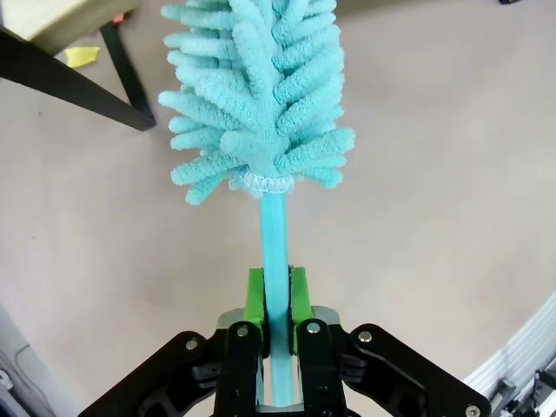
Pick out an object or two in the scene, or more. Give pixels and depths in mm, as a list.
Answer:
- microfiber duster (261, 87): 97 mm

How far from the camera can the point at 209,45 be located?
97 mm

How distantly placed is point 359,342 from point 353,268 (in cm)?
15.6

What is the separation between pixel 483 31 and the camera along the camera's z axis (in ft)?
0.792

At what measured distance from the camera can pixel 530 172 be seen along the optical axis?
0.282 m

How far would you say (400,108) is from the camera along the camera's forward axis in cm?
23.6

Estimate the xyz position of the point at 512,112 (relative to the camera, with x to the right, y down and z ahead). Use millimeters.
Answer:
(249, -109, 263)

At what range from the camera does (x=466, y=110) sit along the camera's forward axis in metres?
0.250

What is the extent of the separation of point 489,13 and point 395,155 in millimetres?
219

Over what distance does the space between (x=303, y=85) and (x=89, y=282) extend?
8.42 inches

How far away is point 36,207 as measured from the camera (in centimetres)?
19.2

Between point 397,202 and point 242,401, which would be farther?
point 397,202

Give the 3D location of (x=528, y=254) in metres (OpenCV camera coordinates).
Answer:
(0.306, 0.051, 0.302)

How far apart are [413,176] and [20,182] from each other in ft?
1.053

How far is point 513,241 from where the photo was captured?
291 mm

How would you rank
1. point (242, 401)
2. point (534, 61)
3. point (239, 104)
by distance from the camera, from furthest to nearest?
point (534, 61), point (239, 104), point (242, 401)

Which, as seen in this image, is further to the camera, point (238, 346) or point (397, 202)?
point (397, 202)

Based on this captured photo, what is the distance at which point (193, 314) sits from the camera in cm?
23.1
